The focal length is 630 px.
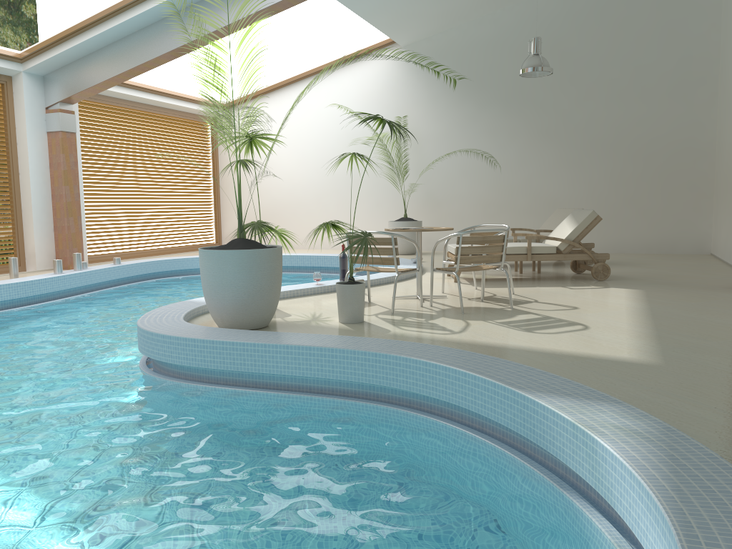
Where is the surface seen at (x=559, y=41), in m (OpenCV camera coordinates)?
(3.58, -4.32, 11.74)

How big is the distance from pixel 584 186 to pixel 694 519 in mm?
10822

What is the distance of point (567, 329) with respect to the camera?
481 cm

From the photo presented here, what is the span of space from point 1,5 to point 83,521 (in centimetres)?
2126

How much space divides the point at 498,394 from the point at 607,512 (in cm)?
79

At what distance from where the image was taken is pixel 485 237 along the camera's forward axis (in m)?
5.70

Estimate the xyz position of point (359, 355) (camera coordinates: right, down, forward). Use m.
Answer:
(-0.04, 0.50, 3.90)

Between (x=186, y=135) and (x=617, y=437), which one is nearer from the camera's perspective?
(x=617, y=437)

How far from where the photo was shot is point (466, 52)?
12.4m

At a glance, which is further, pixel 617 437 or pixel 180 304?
pixel 180 304

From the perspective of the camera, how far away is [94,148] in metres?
11.6

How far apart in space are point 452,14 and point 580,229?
233 inches

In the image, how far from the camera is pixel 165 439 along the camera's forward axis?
3.37 metres

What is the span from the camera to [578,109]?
11.7m

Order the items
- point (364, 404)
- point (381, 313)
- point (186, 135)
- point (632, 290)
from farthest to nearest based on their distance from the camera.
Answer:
point (186, 135) → point (632, 290) → point (381, 313) → point (364, 404)

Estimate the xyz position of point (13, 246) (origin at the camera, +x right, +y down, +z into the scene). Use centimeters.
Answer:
(-550, -43, 990)

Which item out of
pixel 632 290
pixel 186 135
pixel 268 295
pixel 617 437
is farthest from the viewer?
pixel 186 135

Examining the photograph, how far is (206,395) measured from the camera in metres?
4.14

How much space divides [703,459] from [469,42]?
11.4 meters

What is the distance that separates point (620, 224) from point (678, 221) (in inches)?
37.4

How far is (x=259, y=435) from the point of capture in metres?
3.41

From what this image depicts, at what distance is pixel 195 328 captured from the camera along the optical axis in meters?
4.67
